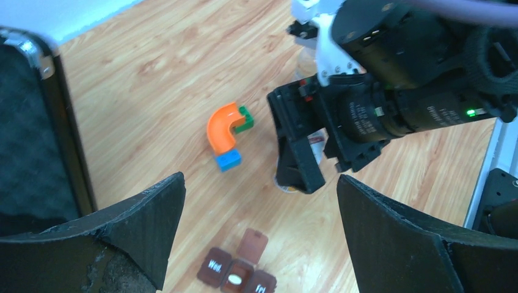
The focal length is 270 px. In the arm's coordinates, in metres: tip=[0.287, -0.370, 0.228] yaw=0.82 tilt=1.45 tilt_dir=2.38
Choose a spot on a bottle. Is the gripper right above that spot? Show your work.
Bottle: at (306, 61)
Where the gripper would land: (250, 246)
Gap right in the image ≈ 0.079 m
Gap up in the image ≈ 0.270 m
Image right, in the arm's axes = (cos(yaw), sin(yaw)) = (cos(0.82), sin(0.82)) = (0.682, 0.731)
Image up, in the arm's axes = (-sin(yaw), cos(yaw)) = (-0.731, 0.682)
Move = gap right × image right + gap up × image up = 0.079 × (0.682, 0.731) + 0.270 × (-0.731, 0.682) = (-0.143, 0.242) m
Target = tip + move = (0.287, -0.370) + (-0.143, 0.242) = (0.144, -0.128) m
Distance to move = √((-0.143)² + 0.242²) = 0.281 m
Lined up (within 0.02 m)? 0.281 ≥ 0.02, so no
